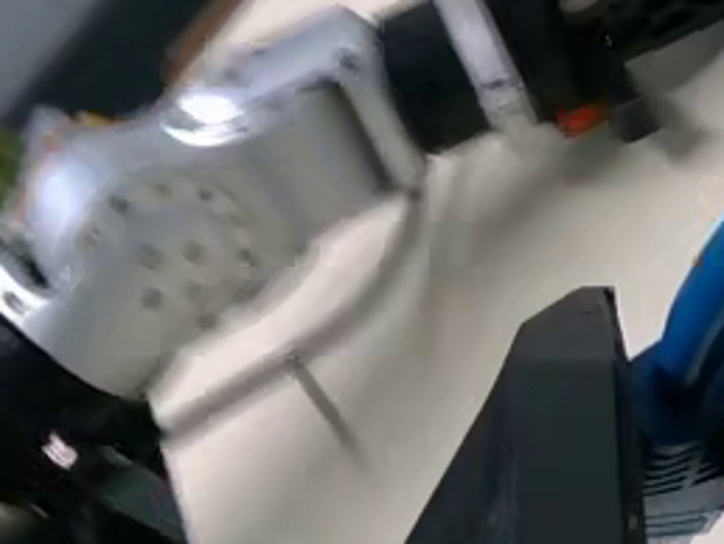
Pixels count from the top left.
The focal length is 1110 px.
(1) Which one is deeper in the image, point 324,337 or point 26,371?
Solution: point 324,337
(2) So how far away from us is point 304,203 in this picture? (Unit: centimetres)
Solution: 32.9 cm
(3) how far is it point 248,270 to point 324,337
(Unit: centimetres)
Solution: 9.3 cm
